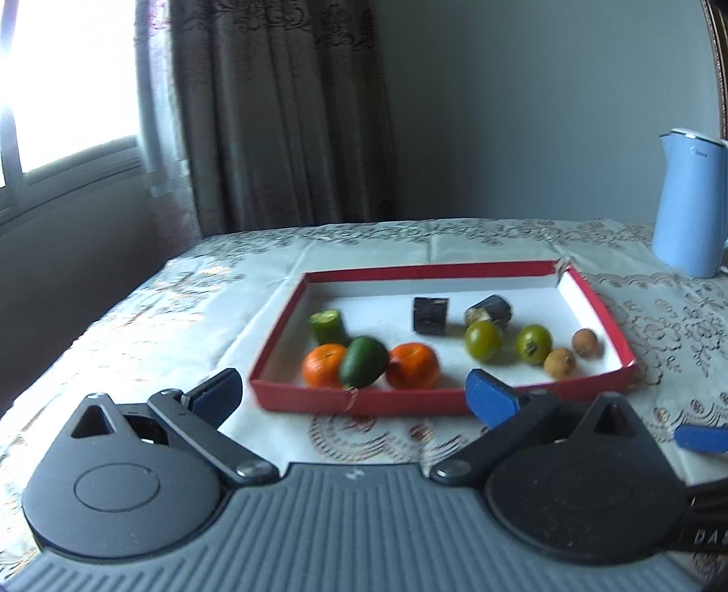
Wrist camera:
Looking at this photo, what's the depth of the spot at pixel x=446, y=291?
[A] 4.2 centimetres [B] 18.4 centimetres [C] 8.8 centimetres [D] 38.2 centimetres

D

The spot at pixel x=139, y=367 — depth?
[A] 87.1 centimetres [B] 31.7 centimetres [C] 144.5 centimetres [D] 52.6 centimetres

B

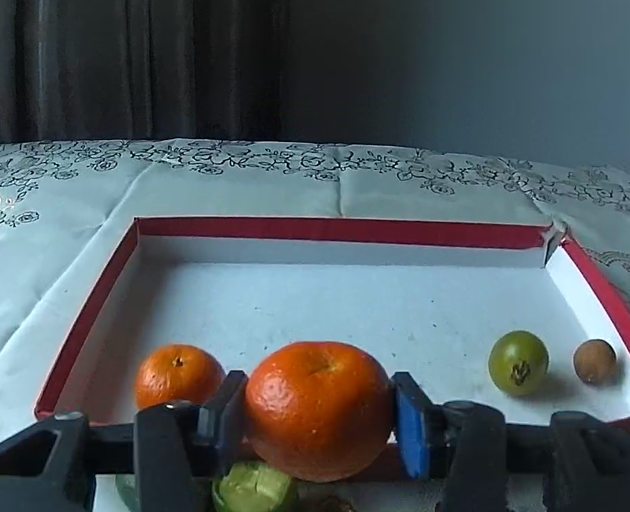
Looking at this photo, what's the depth of the spot at pixel x=382, y=175?
[A] 52.1 centimetres [B] 77.6 centimetres

A

The spot at pixel x=228, y=136 — depth?
[A] 35.0 centimetres [B] 121.4 centimetres [C] 65.2 centimetres

B

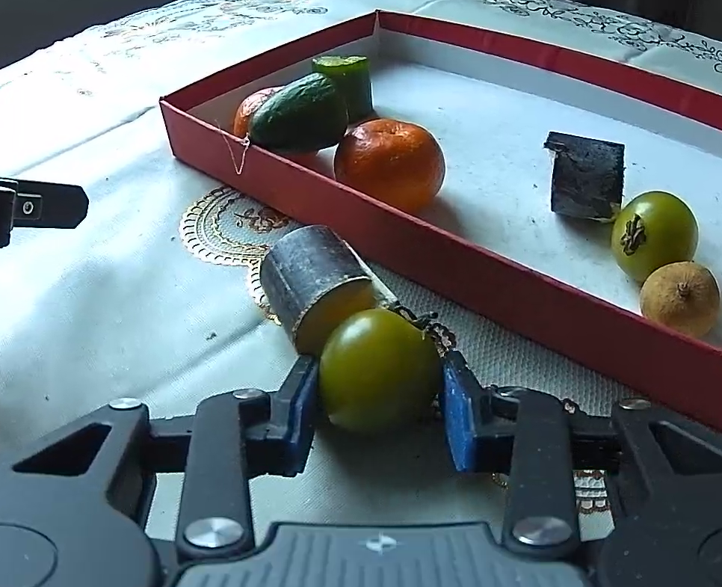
Looking at this photo, what's the depth of the spot at pixel x=439, y=517?
[A] 28.9 centimetres [B] 14.1 centimetres [C] 59.1 centimetres [D] 120.8 centimetres

B

The spot at pixel x=11, y=537 — depth?
[A] 11.6 centimetres [B] 5.3 centimetres

B

